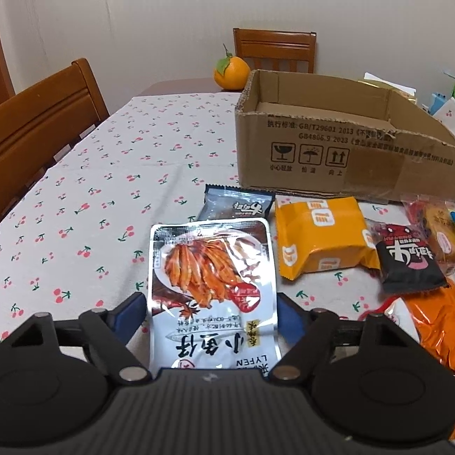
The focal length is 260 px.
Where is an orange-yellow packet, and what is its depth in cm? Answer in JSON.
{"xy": [317, 238], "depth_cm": 16.2}
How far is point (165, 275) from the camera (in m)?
0.149
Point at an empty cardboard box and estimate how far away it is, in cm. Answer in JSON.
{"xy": [346, 164], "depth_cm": 19.7}
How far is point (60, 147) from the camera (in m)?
0.423
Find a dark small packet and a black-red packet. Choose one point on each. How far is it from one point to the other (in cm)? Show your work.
Dark small packet: at (237, 207), depth ≈ 19.6 cm
Black-red packet: at (408, 259), depth ≈ 14.2 cm
Offset in the image plane ≈ 12.4 cm
Depth offset = 19.6 − 14.2 = 5.4 cm
Distance = √(offset in the image plane² + depth offset²) = √(12.4² + 5.4²) = 13.5 cm
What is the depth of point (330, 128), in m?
0.177
